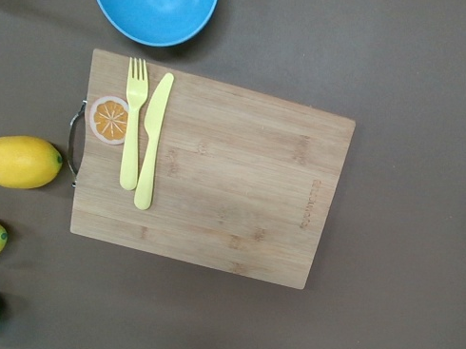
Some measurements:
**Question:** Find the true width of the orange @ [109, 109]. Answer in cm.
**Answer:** The real-world width of the orange @ [109, 109] is close to 4.6 cm.

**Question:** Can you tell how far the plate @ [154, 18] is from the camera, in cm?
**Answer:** The estimated depth of the plate @ [154, 18] from the camera is 42.1 cm.

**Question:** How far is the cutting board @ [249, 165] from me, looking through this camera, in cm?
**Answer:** As far as I can tell, the cutting board @ [249, 165] is 47.0 cm from the camera.

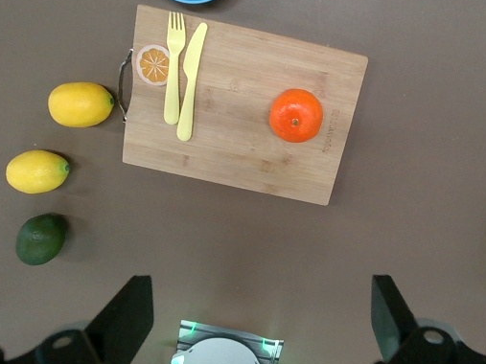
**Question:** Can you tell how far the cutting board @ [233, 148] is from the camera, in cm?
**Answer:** The estimated depth of the cutting board @ [233, 148] from the camera is 56.4 cm.

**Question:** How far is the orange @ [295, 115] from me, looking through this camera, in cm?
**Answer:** As far as I can tell, the orange @ [295, 115] is 48.8 cm from the camera.

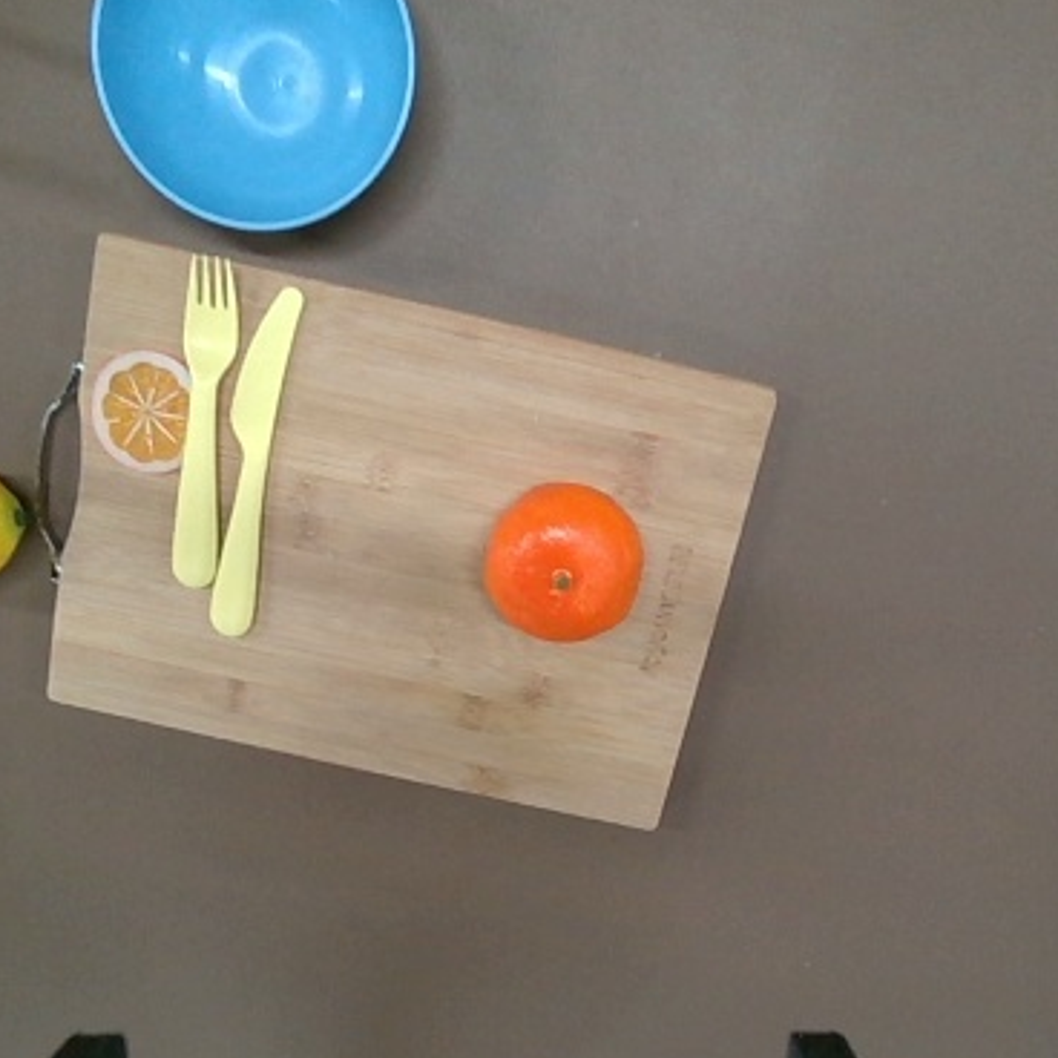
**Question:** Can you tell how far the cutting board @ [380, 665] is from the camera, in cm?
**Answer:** The estimated depth of the cutting board @ [380, 665] from the camera is 57.2 cm.

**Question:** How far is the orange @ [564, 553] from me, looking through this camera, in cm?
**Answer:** As far as I can tell, the orange @ [564, 553] is 49.5 cm from the camera.

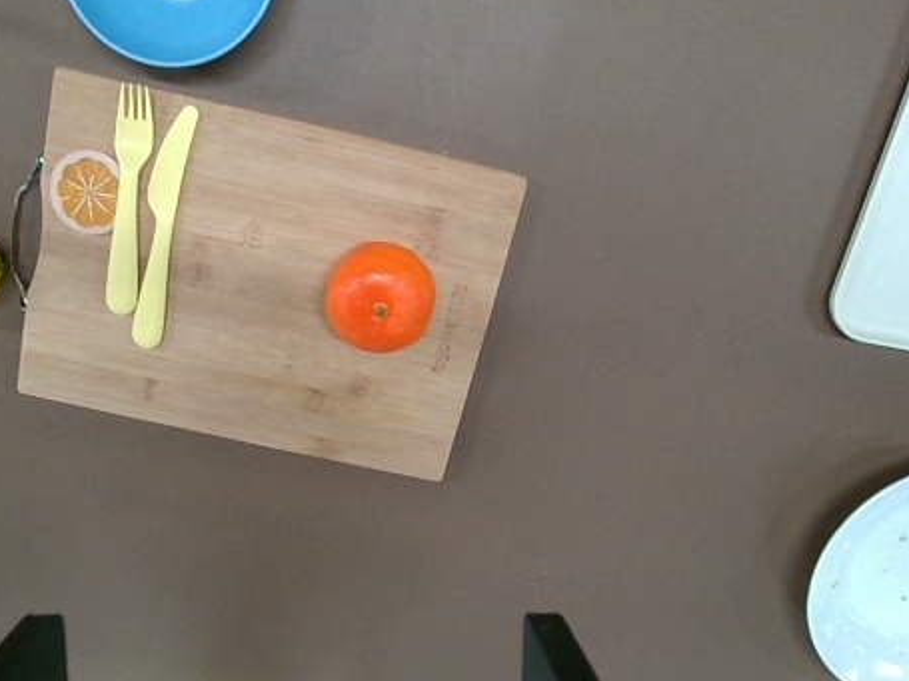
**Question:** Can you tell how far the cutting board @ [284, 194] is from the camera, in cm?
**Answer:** The estimated depth of the cutting board @ [284, 194] from the camera is 53.6 cm.

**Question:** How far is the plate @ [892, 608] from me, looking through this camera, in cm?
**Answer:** As far as I can tell, the plate @ [892, 608] is 63.5 cm from the camera.

